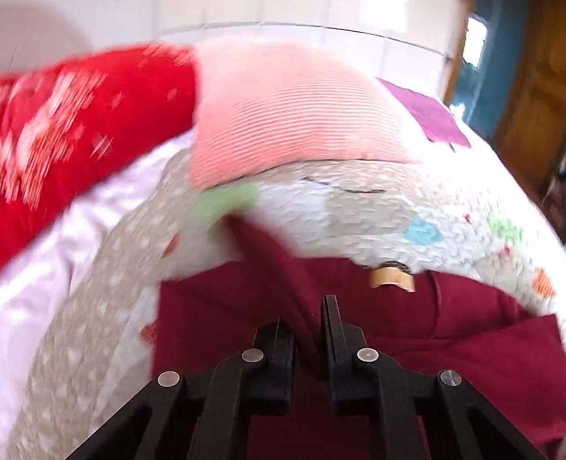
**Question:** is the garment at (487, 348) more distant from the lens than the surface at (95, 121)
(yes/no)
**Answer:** no

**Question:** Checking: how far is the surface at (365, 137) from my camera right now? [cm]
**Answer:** about 38.1 centimetres

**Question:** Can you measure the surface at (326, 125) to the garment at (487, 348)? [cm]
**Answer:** about 33.2 centimetres

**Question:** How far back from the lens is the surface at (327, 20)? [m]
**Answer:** about 1.376 metres

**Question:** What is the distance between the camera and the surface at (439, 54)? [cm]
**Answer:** about 136.7 centimetres

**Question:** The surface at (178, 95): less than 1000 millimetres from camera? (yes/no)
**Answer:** yes

